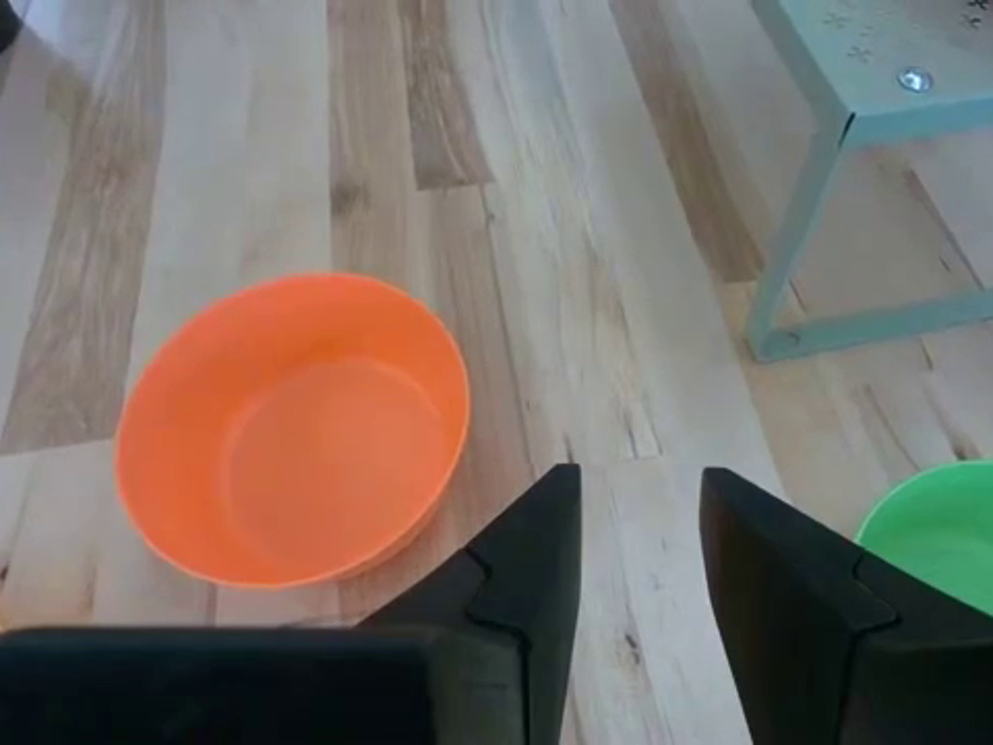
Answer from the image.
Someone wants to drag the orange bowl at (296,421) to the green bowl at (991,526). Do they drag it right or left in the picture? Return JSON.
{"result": "right"}

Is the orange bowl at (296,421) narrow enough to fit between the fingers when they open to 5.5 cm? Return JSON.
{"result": false}

